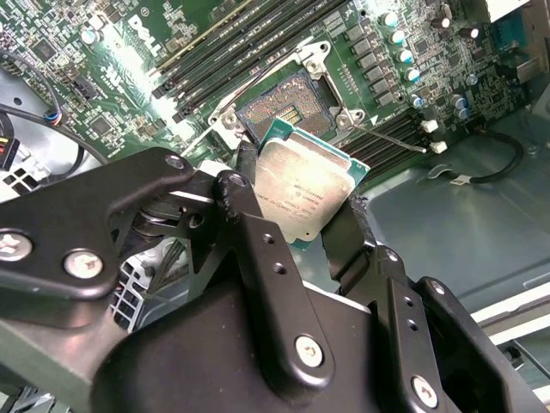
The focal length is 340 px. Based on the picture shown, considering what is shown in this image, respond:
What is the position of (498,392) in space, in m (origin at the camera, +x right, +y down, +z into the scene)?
(0.053, 0.045, 0.080)

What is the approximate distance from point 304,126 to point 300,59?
0.05 metres

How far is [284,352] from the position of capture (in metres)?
0.06

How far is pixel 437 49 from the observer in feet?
0.77

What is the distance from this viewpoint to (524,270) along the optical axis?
173 millimetres

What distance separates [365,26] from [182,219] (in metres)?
0.19

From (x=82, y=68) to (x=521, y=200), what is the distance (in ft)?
0.98

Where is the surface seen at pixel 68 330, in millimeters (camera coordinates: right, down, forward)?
(-37, 22, 60)

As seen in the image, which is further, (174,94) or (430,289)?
(174,94)

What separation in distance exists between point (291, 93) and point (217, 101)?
5.4 cm

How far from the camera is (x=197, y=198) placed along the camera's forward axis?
0.11 metres

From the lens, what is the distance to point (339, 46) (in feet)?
0.76

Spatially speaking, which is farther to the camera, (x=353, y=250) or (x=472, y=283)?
(x=472, y=283)

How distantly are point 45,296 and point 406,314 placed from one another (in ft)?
0.27

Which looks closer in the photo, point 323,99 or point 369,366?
point 369,366

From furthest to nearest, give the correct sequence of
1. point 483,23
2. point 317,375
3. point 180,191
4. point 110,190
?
point 483,23 > point 180,191 > point 110,190 > point 317,375

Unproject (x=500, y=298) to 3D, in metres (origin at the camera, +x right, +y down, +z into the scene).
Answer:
(0.114, 0.047, 0.168)

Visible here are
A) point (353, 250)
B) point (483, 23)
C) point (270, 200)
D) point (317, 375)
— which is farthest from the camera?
point (483, 23)

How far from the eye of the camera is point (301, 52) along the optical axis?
0.23 meters

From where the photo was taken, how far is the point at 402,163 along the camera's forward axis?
0.28 meters

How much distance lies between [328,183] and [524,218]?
134mm

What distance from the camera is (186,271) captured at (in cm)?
35.5

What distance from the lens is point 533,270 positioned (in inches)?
6.70
